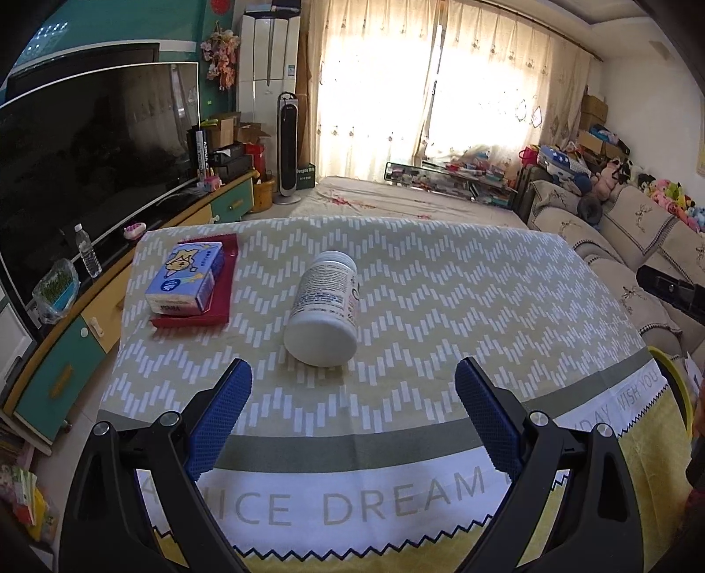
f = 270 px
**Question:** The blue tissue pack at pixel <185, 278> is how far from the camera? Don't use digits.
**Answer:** nineteen centimetres

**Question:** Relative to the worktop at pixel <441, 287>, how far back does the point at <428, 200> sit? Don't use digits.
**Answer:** one hundred seventy-five centimetres

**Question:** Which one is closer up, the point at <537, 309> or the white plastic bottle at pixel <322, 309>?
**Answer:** the white plastic bottle at pixel <322, 309>

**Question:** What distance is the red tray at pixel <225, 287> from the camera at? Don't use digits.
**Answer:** twenty-three centimetres

